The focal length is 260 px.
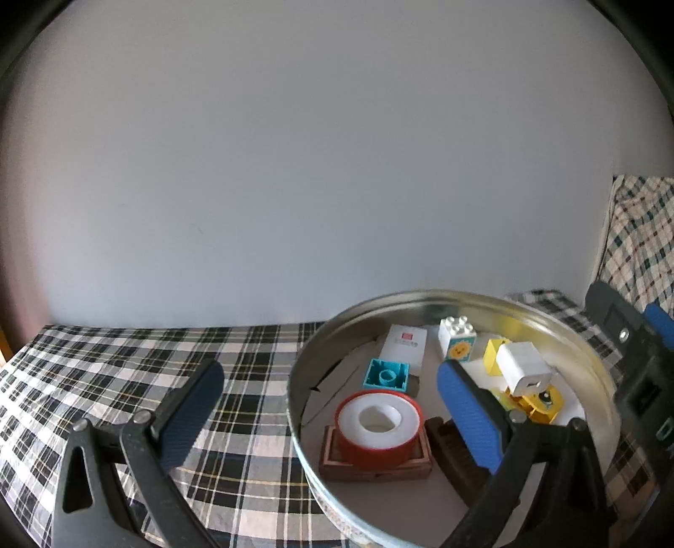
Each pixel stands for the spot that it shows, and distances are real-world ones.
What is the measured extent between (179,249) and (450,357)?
0.355 m

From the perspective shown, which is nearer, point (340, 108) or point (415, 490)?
point (415, 490)

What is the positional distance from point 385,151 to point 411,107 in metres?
0.074

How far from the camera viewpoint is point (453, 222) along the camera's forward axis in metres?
0.316

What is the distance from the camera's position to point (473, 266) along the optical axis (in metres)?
0.343

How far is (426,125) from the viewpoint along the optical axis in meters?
0.263

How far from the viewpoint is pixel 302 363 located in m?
0.180

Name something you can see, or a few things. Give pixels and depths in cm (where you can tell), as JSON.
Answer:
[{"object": "sun-printed brick", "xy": [457, 344], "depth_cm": 22.6}, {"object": "wooden block", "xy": [375, 468], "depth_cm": 12.6}, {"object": "round metal tin", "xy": [560, 325]}, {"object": "white box", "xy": [405, 344], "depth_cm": 23.5}, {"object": "teal brick", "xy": [386, 375], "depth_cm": 18.6}, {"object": "white charger", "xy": [525, 367], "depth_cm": 14.7}]

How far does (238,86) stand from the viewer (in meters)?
0.230

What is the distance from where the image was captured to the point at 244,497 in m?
0.126

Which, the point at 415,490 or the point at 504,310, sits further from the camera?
the point at 504,310

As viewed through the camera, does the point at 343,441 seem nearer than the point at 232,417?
Yes

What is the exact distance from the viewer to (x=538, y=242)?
0.335 metres

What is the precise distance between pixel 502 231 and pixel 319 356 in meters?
0.328

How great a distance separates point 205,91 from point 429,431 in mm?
424

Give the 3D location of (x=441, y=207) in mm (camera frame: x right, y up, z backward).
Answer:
(148, 107, -306)

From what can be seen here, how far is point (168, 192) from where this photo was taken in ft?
0.901

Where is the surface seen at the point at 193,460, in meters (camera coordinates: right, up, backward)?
(-0.106, -0.135, -0.148)
